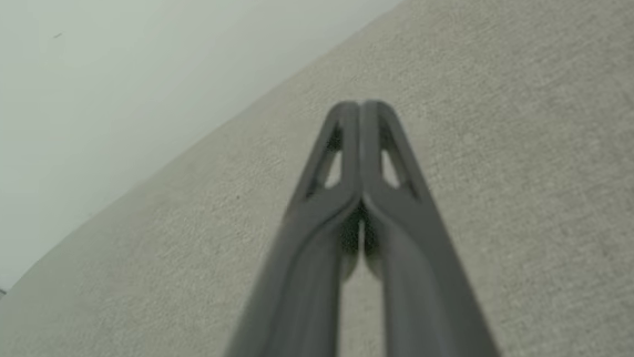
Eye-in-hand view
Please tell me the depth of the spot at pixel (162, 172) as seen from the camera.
58.9 centimeters
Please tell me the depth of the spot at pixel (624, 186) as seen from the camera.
18.6 centimeters
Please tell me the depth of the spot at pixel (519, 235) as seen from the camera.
20.6 centimeters
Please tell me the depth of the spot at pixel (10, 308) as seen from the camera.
64.3 centimeters
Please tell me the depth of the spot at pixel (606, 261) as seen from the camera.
17.8 centimeters
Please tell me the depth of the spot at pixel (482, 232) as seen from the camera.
21.9 centimeters
